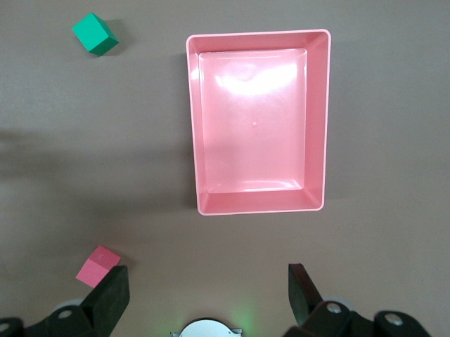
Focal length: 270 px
Question: Quick one: is the green cube at (91, 31) under 8 centimeters wide?
Answer: Yes

